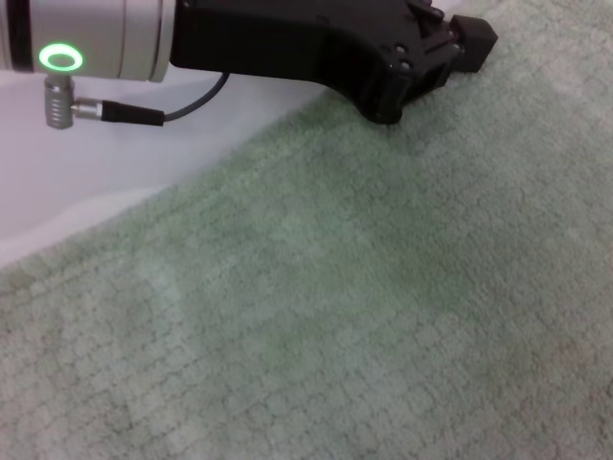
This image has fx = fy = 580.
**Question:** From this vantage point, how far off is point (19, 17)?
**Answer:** 17.6 centimeters

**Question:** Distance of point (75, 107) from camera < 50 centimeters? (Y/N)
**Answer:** Y

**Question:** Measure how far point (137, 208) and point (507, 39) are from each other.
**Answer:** 19.0 centimeters

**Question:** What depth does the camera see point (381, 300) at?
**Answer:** 23.1 centimeters

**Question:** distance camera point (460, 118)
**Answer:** 26.3 centimeters

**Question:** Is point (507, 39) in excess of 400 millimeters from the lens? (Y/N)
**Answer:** N

